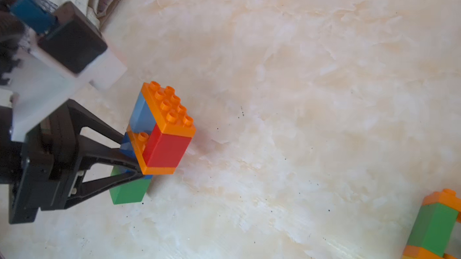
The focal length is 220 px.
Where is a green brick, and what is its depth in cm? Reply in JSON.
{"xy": [436, 217], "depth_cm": 18.7}
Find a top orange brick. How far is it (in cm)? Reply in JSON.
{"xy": [175, 123], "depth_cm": 19.5}
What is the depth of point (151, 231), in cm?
28.2
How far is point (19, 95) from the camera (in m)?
0.15
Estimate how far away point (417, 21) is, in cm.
26.8
